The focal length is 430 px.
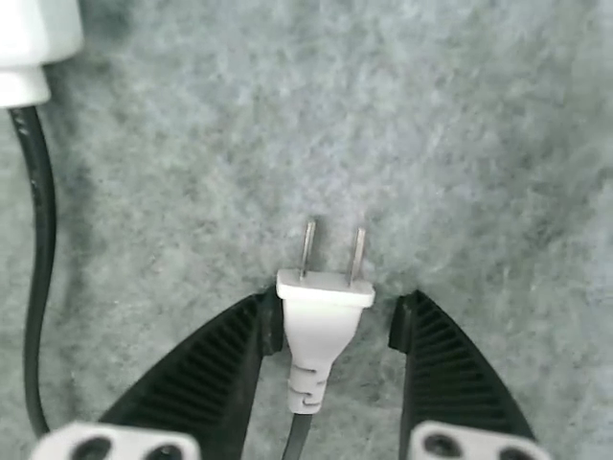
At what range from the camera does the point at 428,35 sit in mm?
96

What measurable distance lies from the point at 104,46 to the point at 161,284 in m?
0.058

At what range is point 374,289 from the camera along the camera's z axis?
122 mm

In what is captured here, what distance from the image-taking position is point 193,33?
0.092 metres

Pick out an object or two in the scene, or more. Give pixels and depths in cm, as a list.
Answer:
- white two-prong plug (325, 310): 11.3 cm

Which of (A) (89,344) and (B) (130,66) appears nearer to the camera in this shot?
(B) (130,66)

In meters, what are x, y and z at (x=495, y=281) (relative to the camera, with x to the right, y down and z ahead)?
(0.052, 0.015, 0.124)

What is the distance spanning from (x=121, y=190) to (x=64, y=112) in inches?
0.80

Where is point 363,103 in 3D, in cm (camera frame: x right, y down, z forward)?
(1.1, -3.0, 10.1)

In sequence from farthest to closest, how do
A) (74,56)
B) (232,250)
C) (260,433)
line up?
(260,433) > (232,250) > (74,56)

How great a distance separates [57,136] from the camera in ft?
0.320

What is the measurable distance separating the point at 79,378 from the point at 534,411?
5.70 inches

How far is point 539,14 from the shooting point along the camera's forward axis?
9.6cm

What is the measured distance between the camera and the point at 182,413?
0.085 meters

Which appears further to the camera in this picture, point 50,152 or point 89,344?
point 89,344

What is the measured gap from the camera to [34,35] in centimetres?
8.4

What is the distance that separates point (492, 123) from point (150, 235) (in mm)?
89

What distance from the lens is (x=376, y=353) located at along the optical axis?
0.131m
